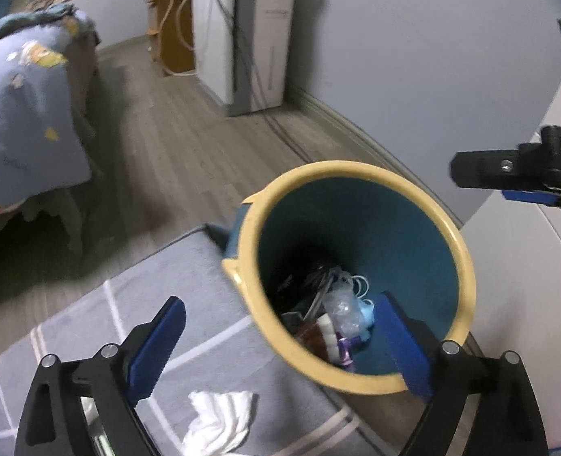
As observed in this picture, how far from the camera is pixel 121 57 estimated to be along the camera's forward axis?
1.459m

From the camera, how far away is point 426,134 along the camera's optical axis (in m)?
0.517

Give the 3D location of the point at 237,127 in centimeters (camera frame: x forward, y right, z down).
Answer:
(78.5, -14.3, -33.9)

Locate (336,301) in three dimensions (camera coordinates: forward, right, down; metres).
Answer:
(0.359, 0.085, 0.111)

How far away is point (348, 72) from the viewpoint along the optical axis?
62.6 cm

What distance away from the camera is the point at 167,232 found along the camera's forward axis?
1.722 feet

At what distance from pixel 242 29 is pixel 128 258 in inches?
27.87

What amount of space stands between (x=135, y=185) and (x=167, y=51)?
0.895 m

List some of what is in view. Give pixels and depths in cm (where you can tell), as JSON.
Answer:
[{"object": "crumpled white tissue", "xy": [220, 428], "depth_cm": 14.6}, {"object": "clear plastic bag", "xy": [342, 306]}]

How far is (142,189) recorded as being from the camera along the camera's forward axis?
0.593 meters

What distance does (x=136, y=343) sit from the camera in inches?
2.78

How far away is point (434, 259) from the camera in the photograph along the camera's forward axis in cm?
27.8

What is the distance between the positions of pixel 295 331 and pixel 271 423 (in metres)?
0.199

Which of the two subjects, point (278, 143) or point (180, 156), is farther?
point (278, 143)

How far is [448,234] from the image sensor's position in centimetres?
25.4

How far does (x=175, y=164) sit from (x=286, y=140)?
1.139 feet

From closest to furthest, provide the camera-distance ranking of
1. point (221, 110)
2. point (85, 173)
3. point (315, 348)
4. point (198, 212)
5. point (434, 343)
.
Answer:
point (434, 343) < point (315, 348) < point (85, 173) < point (198, 212) < point (221, 110)

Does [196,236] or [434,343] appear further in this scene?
[196,236]
